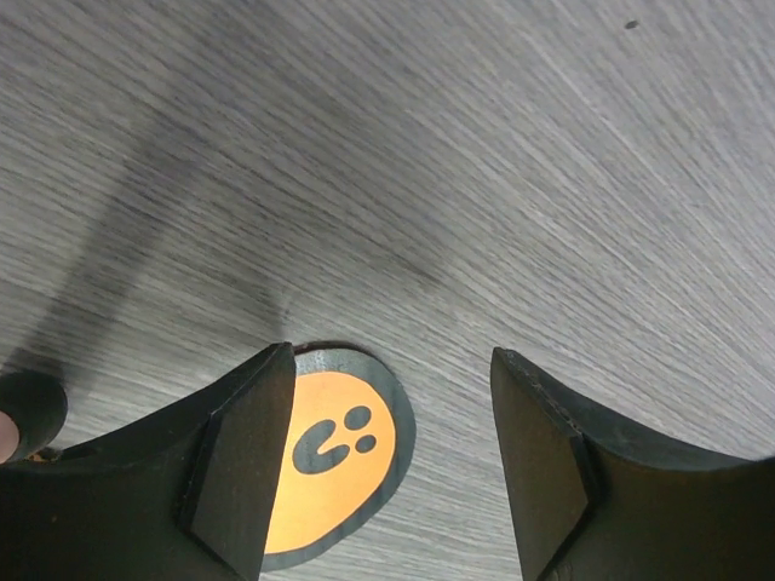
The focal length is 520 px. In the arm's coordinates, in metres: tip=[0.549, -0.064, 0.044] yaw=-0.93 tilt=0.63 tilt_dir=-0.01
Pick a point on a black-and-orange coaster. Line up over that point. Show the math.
Black-and-orange coaster: at (350, 444)
Where the gripper would land: (363, 329)
Error right in the picture ≈ -0.006 m
Error up in the picture ≈ -0.043 m
Picture right, in the arm's axes = (cos(yaw), sin(yaw)) = (cos(-0.93), sin(-0.93)) = (0.598, -0.802)
Picture up, in the arm's axes = (-sin(yaw), cos(yaw)) = (0.802, 0.598)
Move = error right × picture right + error up × picture up = -0.006 × (0.598, -0.802) + (-0.043) × (0.802, 0.598) = (-0.038, -0.021) m
New position = tip + move = (0.549, -0.064) + (-0.038, -0.021) = (0.511, -0.085) m
Distance to move = √((-0.038)² + (-0.021)²) = 0.043 m
Lined up before moving (within 0.02 m)? 0.043 ≥ 0.02, so no
